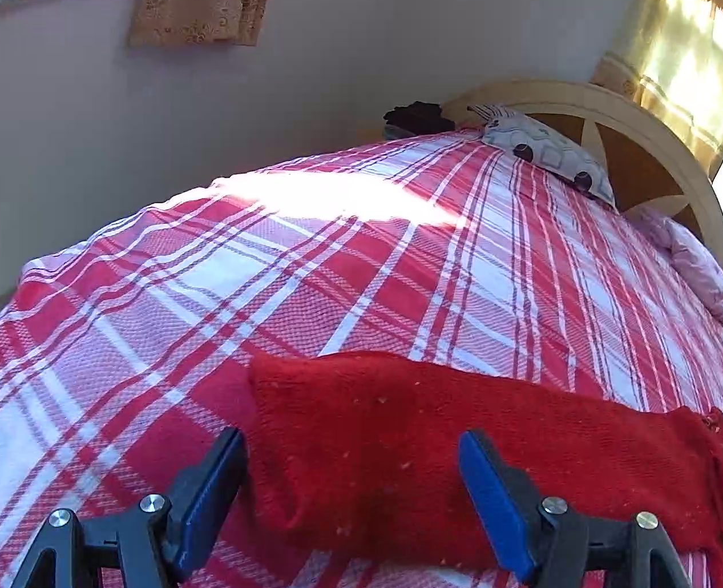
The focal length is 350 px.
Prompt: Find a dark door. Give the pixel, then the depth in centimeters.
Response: I can't answer that: there isn't a dark door in the photo.

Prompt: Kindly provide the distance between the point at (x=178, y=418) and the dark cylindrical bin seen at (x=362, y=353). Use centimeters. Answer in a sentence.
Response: I can't spot any dark cylindrical bin.

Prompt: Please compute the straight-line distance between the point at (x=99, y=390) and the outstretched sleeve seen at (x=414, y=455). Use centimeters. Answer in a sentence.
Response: The 3D distance between the point at (x=99, y=390) and the outstretched sleeve seen at (x=414, y=455) comes to 13.2 cm.

